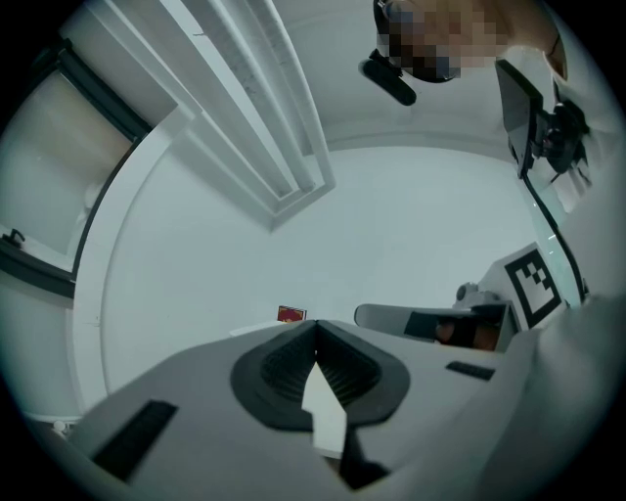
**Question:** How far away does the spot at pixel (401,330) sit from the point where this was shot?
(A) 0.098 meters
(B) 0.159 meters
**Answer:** (A) 0.098 meters

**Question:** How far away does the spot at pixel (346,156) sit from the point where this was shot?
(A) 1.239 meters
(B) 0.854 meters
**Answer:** (A) 1.239 meters

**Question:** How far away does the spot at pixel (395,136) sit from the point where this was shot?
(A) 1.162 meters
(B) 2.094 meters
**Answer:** (A) 1.162 meters

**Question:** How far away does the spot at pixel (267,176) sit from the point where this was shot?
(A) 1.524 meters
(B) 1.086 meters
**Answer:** (B) 1.086 meters

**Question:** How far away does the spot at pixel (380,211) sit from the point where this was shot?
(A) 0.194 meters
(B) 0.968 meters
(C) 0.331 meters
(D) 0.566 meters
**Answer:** (B) 0.968 meters

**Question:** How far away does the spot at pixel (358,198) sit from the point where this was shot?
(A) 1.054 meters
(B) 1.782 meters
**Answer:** (A) 1.054 meters

